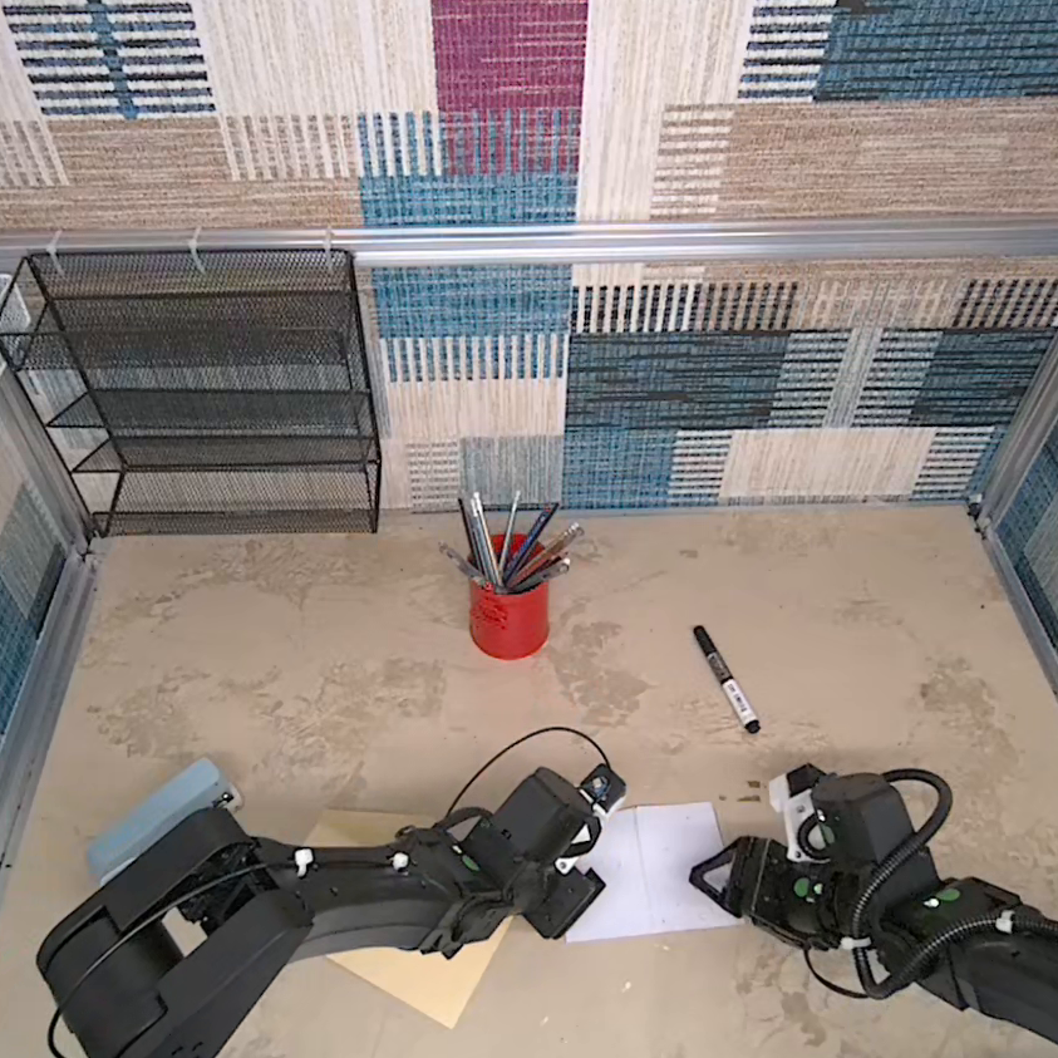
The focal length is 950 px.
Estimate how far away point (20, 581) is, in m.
1.138
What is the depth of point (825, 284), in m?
1.027
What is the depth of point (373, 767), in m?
1.009
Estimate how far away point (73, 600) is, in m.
1.197
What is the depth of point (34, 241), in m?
0.940
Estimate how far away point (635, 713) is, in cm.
104.8
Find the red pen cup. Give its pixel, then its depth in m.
(507, 621), 1.036 m
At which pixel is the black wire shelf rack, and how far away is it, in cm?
(178, 390), 110.5 cm
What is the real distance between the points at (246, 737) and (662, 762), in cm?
44.7
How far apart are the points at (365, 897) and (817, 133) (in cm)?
79.4
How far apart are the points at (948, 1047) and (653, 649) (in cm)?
48.0
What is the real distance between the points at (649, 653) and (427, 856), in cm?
50.8
